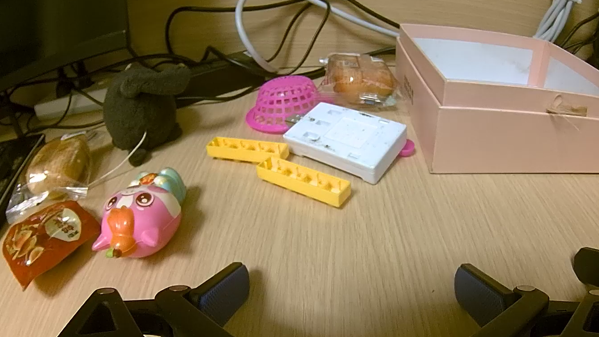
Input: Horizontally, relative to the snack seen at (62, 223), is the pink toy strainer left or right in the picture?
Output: right
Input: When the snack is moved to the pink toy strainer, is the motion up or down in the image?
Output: up
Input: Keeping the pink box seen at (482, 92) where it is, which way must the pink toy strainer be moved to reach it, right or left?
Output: right
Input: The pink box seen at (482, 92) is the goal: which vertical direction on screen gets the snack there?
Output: up
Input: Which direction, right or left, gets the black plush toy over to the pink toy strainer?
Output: right
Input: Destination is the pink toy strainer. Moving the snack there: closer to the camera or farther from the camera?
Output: farther
